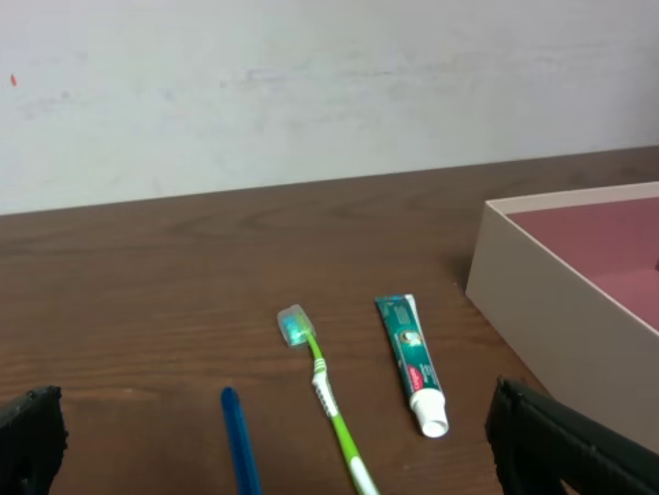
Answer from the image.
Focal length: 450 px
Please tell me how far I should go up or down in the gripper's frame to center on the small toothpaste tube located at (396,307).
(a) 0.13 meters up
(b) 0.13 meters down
b
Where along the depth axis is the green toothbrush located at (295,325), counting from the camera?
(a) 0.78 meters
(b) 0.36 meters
b
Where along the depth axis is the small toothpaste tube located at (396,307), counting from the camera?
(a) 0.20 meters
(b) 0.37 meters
b
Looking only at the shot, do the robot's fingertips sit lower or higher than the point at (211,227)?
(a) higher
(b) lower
b
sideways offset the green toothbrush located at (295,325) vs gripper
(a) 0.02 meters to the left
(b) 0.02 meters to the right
b
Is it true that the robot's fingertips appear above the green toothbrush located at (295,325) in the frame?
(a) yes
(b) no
b
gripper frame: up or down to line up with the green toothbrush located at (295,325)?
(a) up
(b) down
b
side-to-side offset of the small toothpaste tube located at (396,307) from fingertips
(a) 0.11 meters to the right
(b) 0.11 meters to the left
a
